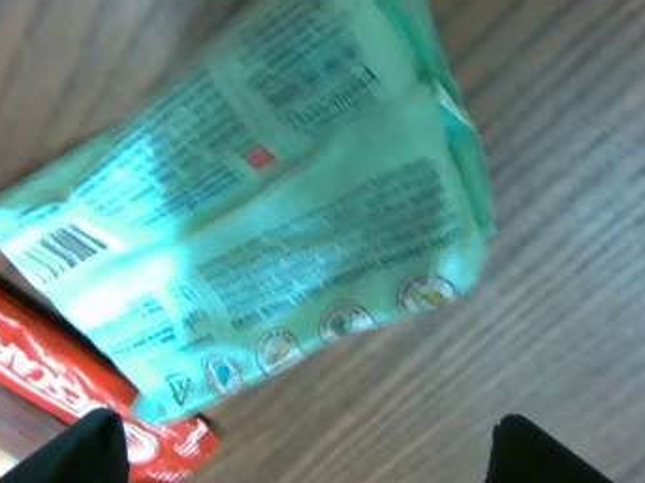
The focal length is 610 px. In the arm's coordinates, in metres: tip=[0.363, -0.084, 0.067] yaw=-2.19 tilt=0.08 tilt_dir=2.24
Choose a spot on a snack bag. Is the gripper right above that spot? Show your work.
Snack bag: pixel (264, 222)
Where the gripper would land: (319, 288)
Offset right in the image: about -0.011 m
Offset up in the image: about 0.013 m
Image right, in the arm's axes = (cos(yaw), sin(yaw)) = (cos(-2.19), sin(-2.19)) = (-0.580, -0.814)
Image up, in the arm's axes = (-sin(yaw), cos(yaw)) = (0.814, -0.580)
Move = offset right * image right + offset up * image up = -0.011 * (-0.580, -0.814) + 0.013 * (0.814, -0.580) = (0.017, 0.001) m
Target = tip + move = (0.363, -0.084) + (0.017, 0.001) = (0.380, -0.083) m
Distance to move = sqrt(0.017^2 + 0.001^2) = 0.017 m
Lined up (within 0.02 m)? 0.017 < 0.02, so yes
